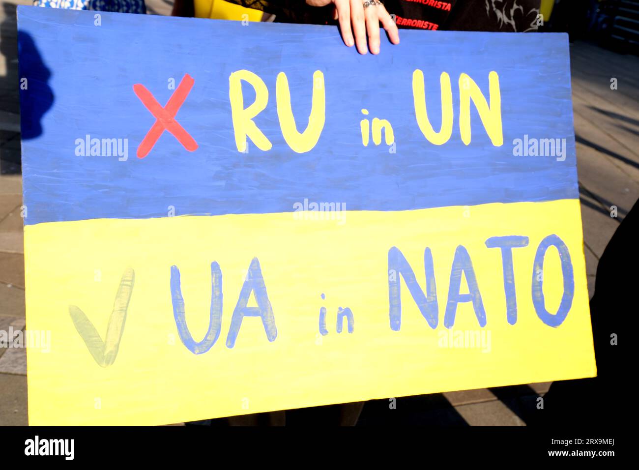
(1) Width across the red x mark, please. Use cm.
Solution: 10 centimeters
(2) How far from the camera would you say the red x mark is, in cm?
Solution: Roughly 122 centimeters from the viewpoint.
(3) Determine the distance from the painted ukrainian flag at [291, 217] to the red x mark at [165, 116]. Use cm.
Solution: That's roughly 22 centimeters.
